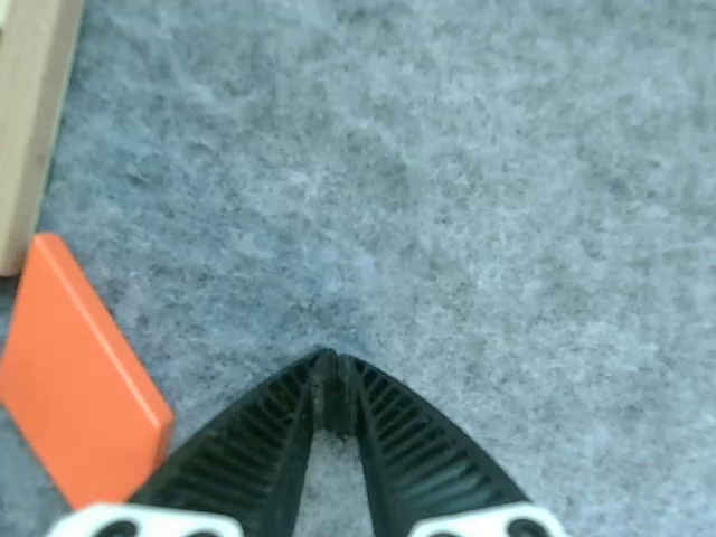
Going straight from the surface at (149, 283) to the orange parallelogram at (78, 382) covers 0.026 m.
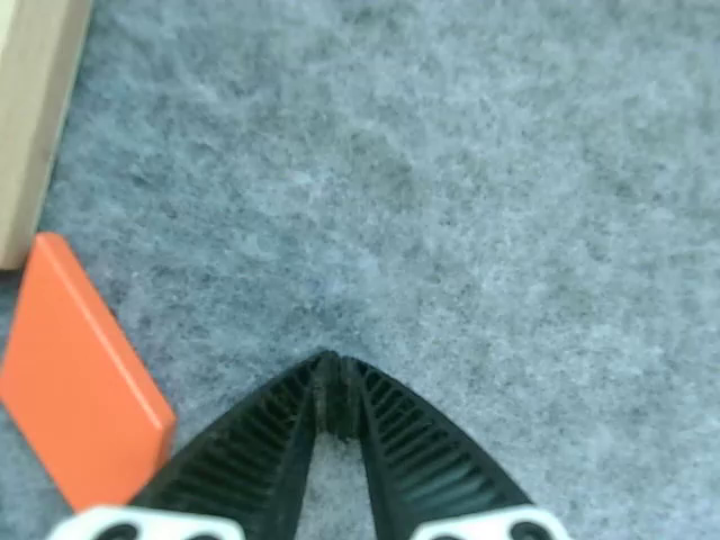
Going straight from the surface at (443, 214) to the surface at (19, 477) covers 0.135 m.
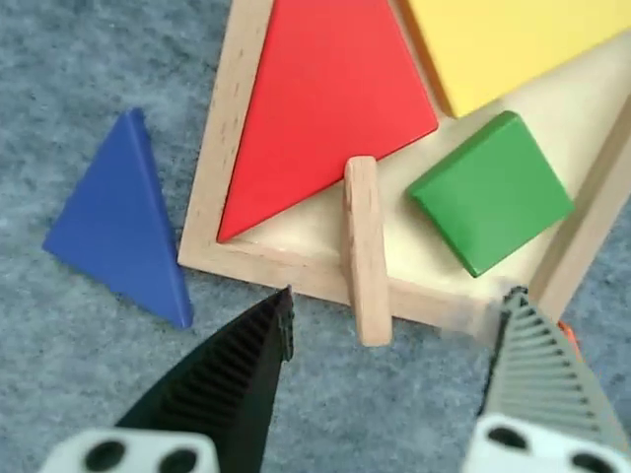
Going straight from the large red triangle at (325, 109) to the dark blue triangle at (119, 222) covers 0.063 m.
